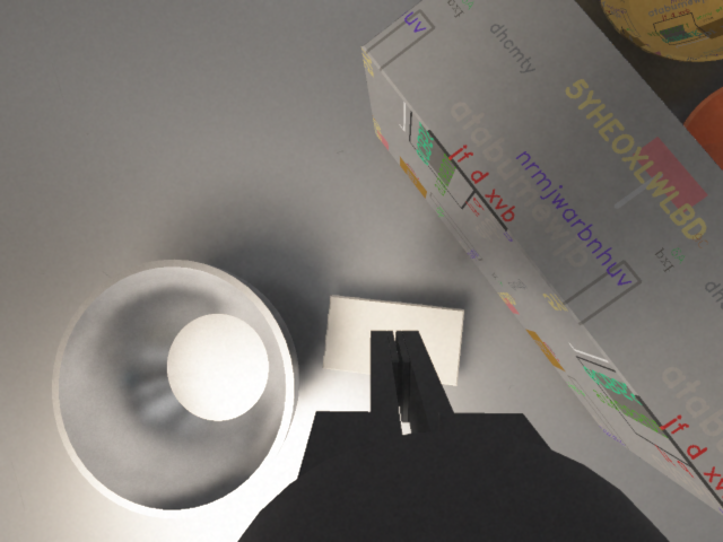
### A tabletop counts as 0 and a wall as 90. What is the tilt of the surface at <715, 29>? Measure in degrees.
34

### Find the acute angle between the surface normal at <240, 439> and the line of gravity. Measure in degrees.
48

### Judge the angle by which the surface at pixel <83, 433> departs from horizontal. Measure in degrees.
84

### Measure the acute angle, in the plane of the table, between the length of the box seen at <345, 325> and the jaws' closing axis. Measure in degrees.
6

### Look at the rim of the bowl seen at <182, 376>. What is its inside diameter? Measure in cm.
10.7

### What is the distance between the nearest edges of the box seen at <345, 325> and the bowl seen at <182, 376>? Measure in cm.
1.6

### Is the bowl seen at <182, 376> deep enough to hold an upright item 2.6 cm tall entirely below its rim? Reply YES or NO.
YES

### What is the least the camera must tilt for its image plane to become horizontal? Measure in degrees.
6

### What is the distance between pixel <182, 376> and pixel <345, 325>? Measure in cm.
9.9

